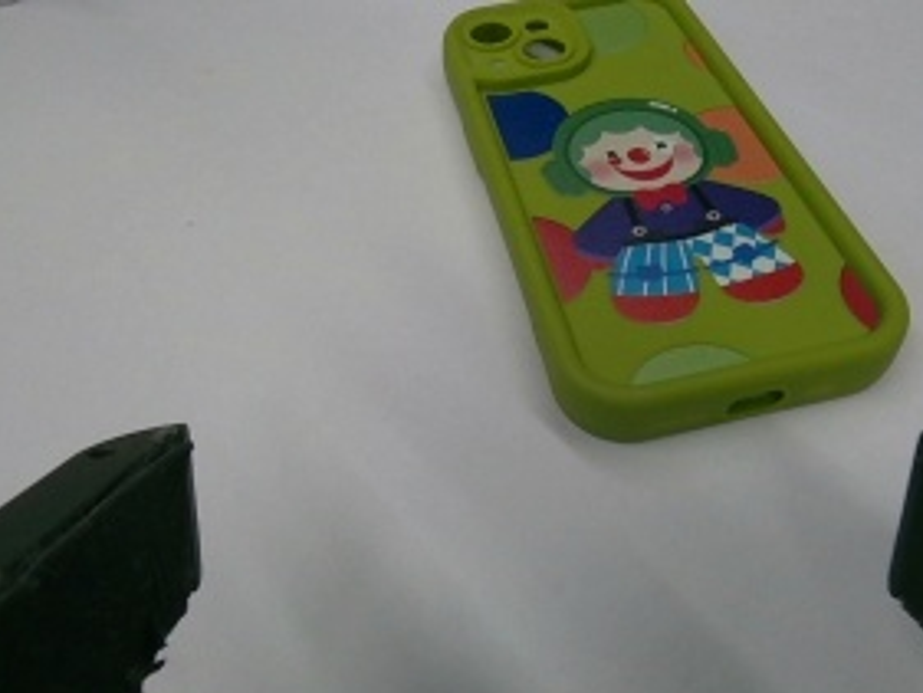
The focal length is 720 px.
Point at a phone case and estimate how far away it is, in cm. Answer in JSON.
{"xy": [717, 303], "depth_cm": 15.1}
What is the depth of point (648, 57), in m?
0.20
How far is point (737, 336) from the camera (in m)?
0.15
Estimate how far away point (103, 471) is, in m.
0.07
